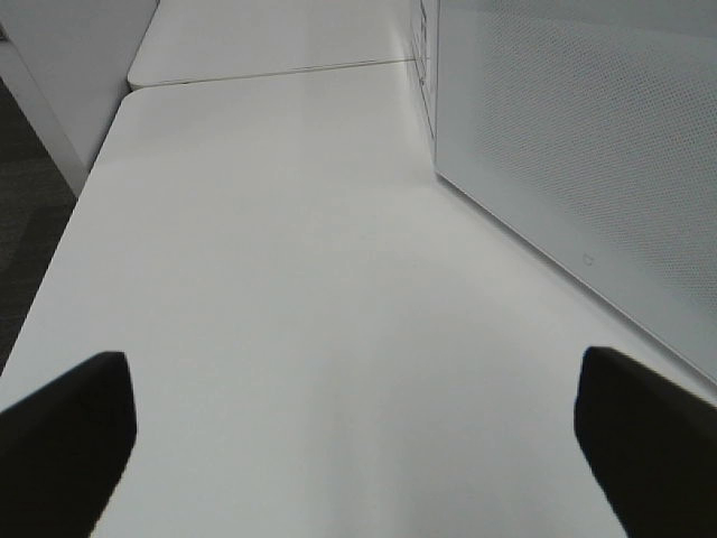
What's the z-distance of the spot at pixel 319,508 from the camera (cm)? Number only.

34.2

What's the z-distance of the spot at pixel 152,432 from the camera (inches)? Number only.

15.2

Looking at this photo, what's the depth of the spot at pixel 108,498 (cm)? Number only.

11.0

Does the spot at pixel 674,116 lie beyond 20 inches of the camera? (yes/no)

No.

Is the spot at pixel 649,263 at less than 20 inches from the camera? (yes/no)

Yes.

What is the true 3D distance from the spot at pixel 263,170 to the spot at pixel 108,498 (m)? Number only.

0.472

